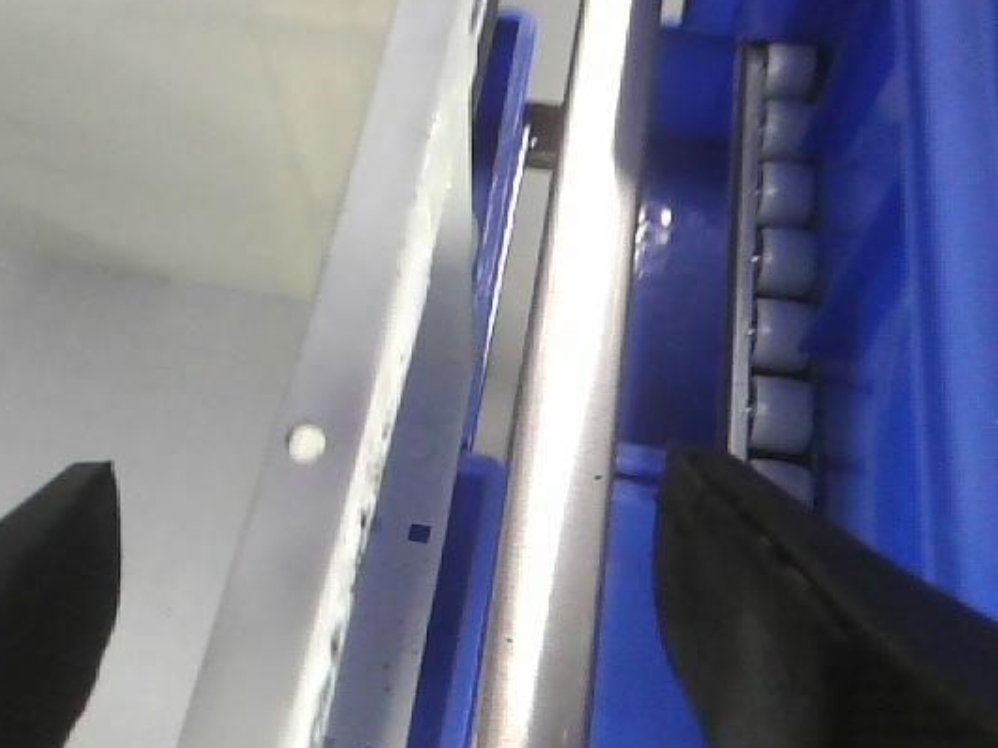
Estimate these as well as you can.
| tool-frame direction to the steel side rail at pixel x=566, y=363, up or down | Down |
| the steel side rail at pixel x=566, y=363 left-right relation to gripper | Right |
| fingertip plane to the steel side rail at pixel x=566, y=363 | 22.6 cm |
